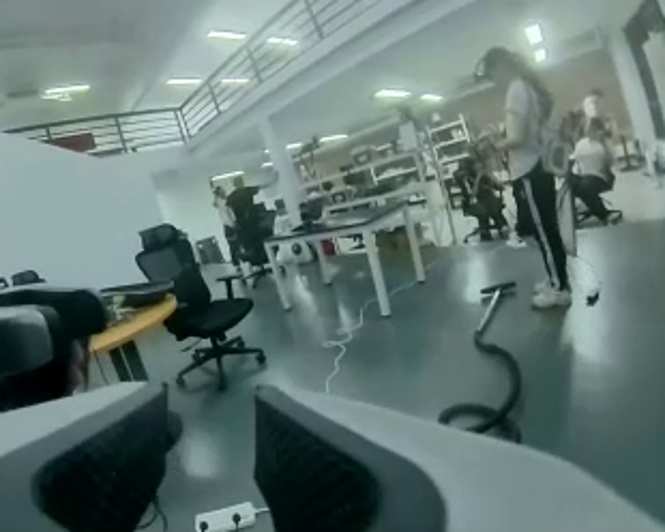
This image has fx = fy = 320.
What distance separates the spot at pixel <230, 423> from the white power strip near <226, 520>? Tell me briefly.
About 2.2 feet.
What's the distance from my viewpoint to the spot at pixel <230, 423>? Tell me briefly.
The camera is 5.5 feet from the spot at pixel <230, 423>.
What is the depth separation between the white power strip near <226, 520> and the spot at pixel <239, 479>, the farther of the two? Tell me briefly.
Approximately 0.8 feet.
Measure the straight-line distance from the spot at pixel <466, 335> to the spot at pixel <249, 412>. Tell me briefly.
Estimated: 4.5 feet.
